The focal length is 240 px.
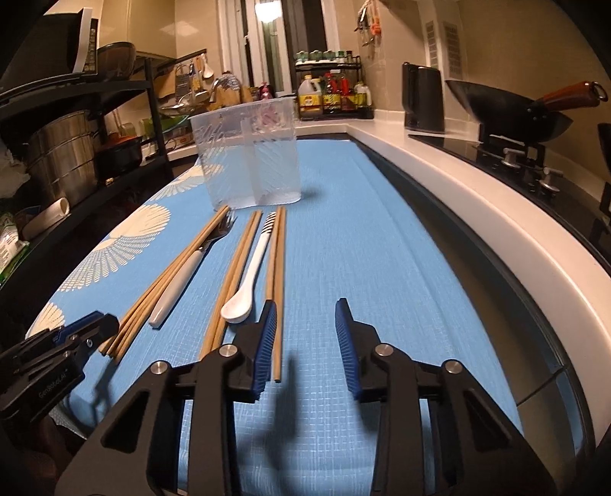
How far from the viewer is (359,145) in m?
0.71

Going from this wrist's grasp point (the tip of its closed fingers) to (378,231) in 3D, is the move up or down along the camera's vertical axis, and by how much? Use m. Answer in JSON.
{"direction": "up", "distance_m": 0.057}

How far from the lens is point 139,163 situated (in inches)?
29.89

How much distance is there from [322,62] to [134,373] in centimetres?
148.4

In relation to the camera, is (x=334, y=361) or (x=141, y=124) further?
(x=141, y=124)

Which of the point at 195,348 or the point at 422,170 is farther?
the point at 422,170

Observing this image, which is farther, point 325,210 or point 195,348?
point 325,210

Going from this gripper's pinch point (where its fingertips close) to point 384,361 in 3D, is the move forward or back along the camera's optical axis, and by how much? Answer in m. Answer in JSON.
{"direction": "back", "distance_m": 0.058}

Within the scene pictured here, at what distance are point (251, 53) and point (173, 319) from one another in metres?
1.71

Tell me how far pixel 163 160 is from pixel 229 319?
1016 millimetres

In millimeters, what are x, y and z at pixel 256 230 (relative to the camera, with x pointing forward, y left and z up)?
(279, 59, 24)

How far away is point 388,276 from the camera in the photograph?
192mm

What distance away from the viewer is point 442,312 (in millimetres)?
152

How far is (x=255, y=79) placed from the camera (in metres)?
1.25

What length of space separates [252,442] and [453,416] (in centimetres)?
10.2

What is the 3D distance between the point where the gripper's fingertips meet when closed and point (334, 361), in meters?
0.04

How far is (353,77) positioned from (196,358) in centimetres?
153.5

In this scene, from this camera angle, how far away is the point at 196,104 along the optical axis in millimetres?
1140

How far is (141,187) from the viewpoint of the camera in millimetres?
810

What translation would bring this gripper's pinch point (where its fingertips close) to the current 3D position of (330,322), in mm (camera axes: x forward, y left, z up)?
(31, -17, -15)

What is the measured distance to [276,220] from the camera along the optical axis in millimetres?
289

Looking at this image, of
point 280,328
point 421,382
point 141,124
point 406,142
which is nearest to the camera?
point 421,382

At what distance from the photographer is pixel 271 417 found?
0.346 ft

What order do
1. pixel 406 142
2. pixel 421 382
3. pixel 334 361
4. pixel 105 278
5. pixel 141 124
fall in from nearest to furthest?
pixel 421 382 → pixel 334 361 → pixel 105 278 → pixel 406 142 → pixel 141 124

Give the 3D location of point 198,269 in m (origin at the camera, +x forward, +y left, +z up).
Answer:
(0.222, 0.109, -0.020)

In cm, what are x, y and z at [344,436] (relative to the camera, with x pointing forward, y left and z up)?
(9.3, -2.1, -9.8)

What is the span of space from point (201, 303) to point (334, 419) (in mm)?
140
